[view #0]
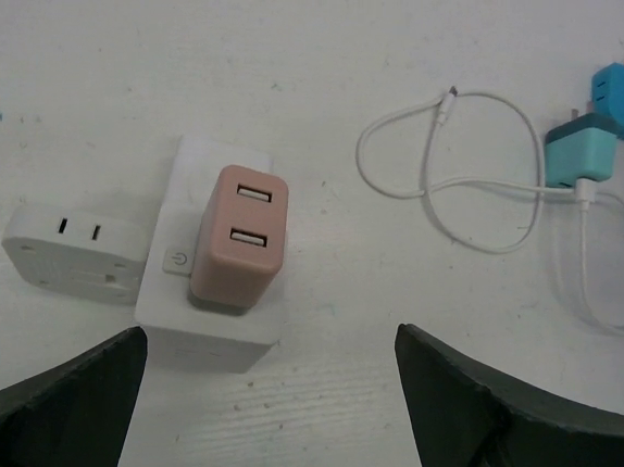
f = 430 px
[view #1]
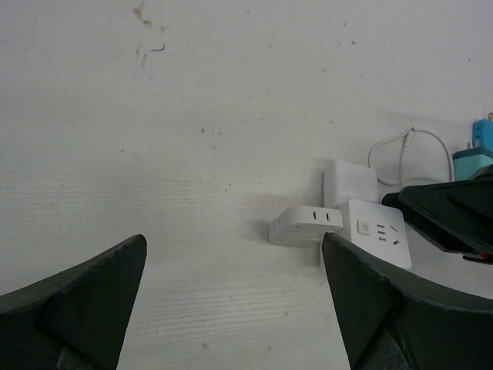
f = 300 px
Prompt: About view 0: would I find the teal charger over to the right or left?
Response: right

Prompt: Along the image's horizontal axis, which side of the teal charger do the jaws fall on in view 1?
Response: left

